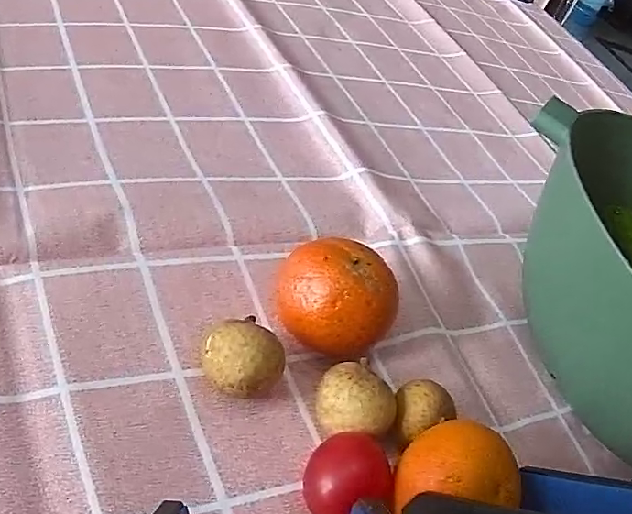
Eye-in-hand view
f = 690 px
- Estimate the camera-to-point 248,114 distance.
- about 0.342 m
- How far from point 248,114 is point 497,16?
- about 0.389 m
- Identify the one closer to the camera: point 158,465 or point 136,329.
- point 158,465
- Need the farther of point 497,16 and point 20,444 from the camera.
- point 497,16
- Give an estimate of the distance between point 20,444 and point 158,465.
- about 0.043 m
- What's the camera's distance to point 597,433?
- about 0.258 m
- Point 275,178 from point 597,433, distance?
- about 0.180 m
